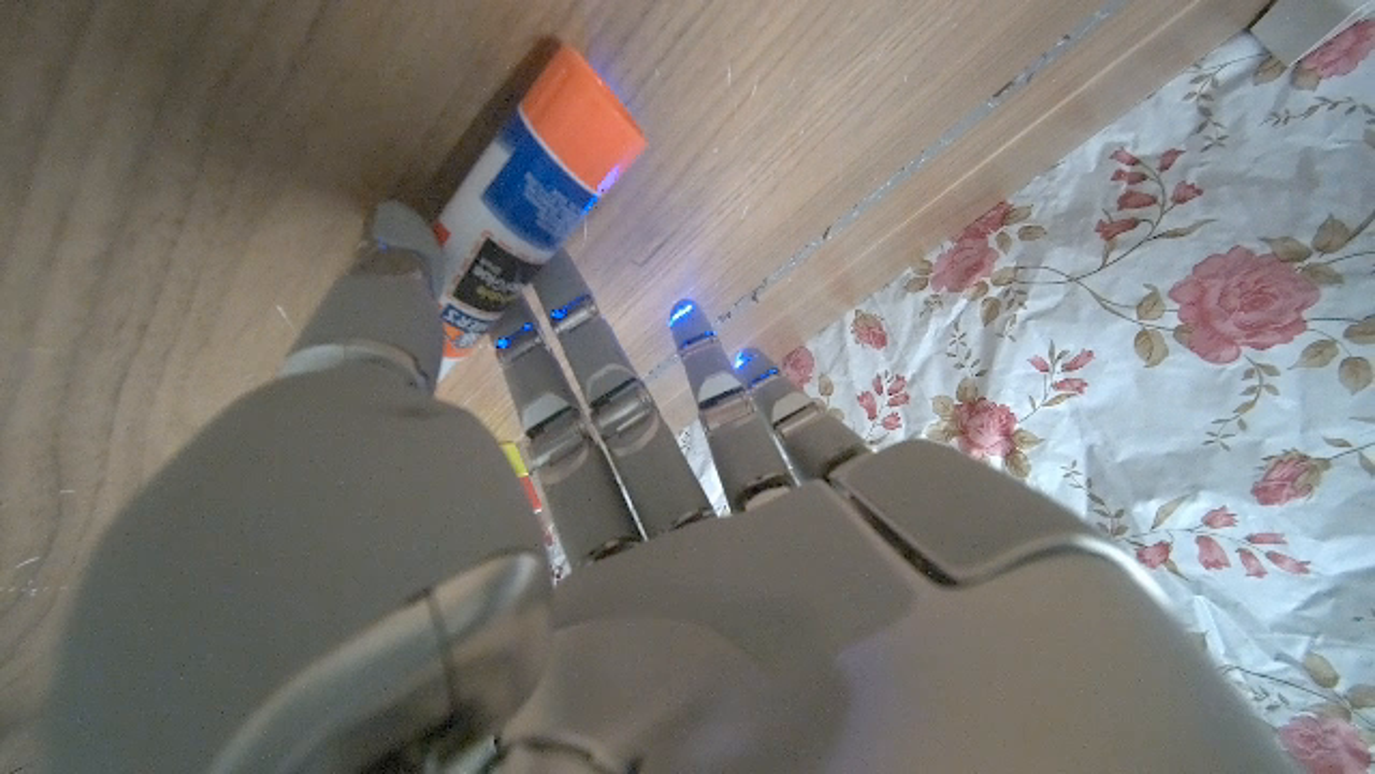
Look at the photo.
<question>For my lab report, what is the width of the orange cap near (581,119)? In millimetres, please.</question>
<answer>about 18 millimetres</answer>
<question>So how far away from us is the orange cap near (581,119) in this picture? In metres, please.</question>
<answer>about 0.11 metres</answer>
